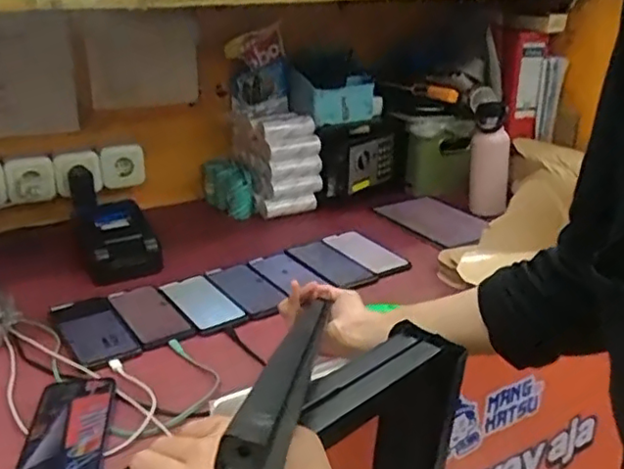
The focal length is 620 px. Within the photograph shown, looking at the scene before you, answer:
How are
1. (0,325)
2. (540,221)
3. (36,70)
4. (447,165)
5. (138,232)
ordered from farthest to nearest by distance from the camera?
(447,165), (36,70), (138,232), (540,221), (0,325)

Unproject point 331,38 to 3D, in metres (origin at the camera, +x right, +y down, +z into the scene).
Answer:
(0.040, -0.396, 1.258)

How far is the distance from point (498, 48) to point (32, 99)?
2.914 ft

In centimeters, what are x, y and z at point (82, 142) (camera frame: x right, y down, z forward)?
(-43.1, -17.3, 116.8)

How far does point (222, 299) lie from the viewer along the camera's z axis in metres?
0.934

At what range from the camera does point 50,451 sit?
61.0 centimetres

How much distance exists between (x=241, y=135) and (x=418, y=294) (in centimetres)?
51.5

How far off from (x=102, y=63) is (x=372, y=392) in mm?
914

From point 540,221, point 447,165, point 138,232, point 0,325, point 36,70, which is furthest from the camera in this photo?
point 447,165

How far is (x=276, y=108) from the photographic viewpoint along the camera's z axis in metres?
1.262

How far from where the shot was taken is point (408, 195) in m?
1.302

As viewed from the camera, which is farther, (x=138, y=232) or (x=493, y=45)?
(x=493, y=45)

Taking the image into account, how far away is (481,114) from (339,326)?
741 millimetres

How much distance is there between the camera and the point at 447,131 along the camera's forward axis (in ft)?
4.207

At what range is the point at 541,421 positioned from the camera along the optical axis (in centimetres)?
78.3

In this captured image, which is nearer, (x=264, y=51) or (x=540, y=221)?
(x=540, y=221)

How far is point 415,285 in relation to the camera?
0.992 meters

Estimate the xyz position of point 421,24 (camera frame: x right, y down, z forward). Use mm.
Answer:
(213, -407, 1207)

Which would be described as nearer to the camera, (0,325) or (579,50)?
(0,325)

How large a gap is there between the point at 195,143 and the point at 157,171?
0.107m

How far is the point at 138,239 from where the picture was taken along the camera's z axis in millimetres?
1001

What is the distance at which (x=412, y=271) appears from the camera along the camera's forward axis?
1.007 m

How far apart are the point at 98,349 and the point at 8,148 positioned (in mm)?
521
